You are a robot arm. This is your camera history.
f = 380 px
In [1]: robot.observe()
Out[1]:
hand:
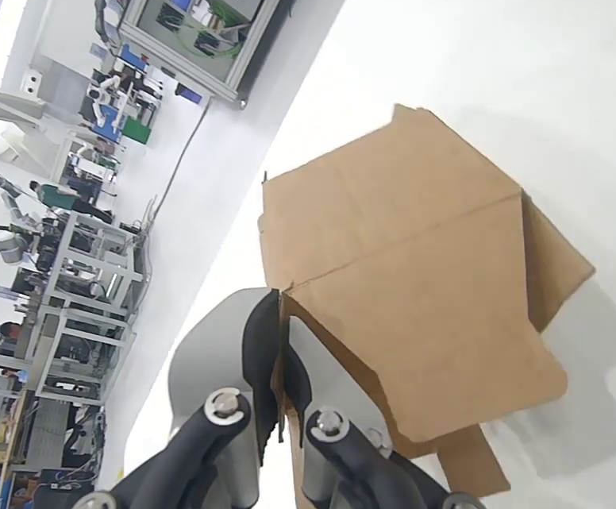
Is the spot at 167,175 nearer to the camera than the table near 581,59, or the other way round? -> the table near 581,59
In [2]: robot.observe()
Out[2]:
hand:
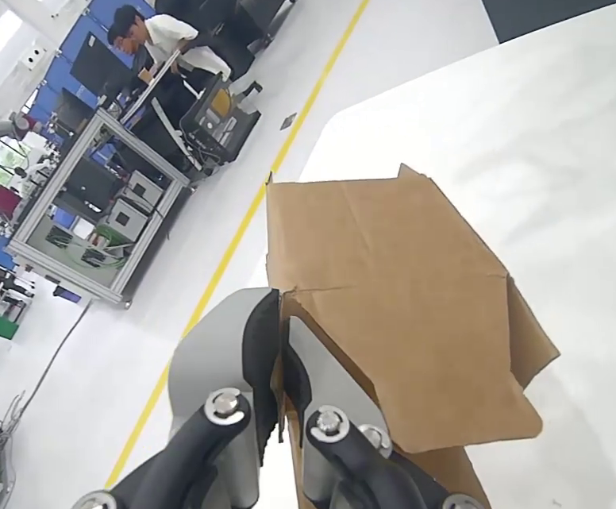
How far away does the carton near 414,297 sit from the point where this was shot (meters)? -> about 0.13 metres
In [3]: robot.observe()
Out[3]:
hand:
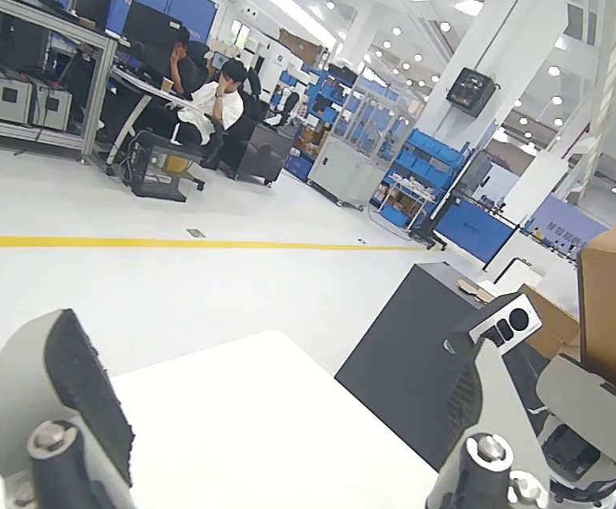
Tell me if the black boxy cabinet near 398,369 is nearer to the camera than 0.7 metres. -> nope
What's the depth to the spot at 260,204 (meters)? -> about 4.28 metres
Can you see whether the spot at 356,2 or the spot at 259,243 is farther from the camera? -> the spot at 356,2
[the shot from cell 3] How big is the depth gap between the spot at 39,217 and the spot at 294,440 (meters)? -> about 1.39 metres
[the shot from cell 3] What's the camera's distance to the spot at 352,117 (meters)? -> about 6.11 metres
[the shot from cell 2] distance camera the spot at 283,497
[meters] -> about 0.35 metres
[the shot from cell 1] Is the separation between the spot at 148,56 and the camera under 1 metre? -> nope
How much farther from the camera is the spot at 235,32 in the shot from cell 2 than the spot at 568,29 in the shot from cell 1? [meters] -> 3.58 metres
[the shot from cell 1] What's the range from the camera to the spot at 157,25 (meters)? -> about 2.50 metres
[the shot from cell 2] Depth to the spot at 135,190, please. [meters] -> about 2.87 metres
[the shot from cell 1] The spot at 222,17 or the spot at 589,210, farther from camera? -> the spot at 222,17
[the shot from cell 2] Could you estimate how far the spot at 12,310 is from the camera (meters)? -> about 5.47 metres
